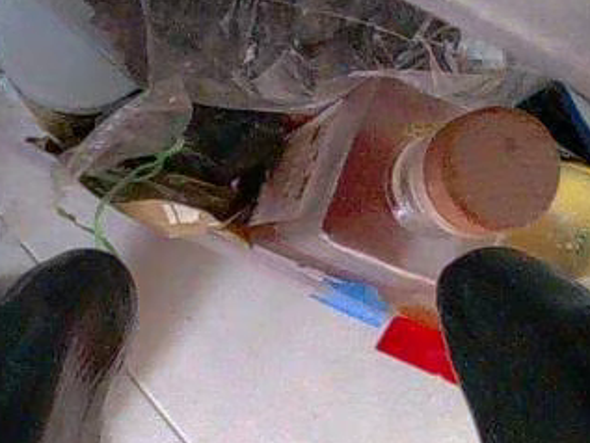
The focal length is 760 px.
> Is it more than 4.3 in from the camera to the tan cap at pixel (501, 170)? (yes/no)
yes
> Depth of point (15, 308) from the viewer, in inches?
3.1 in
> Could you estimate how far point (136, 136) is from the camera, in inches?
11.8 in
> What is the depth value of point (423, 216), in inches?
8.4 in
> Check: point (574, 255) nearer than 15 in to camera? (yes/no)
yes
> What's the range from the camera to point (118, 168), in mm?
309 mm
